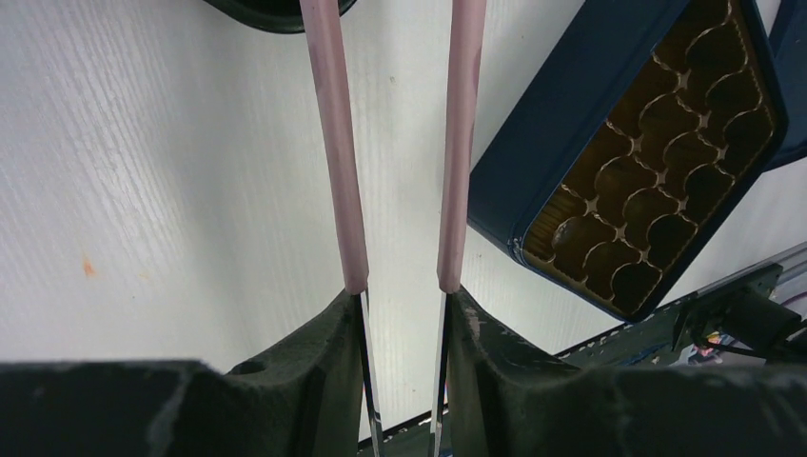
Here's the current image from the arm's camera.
(1) My fingers vs the dark blue box at column 637, row 142: how far apart, left to right?
[A] left 13.3 centimeters
[B] right 13.3 centimeters
Solution: B
(2) How much more forward travel do the fingers need to be level with the dark blue box at column 637, row 142?
[A] 15.5 centimeters
[B] 7.4 centimeters
[C] 10.7 centimeters
[D] 5.1 centimeters
Solution: C
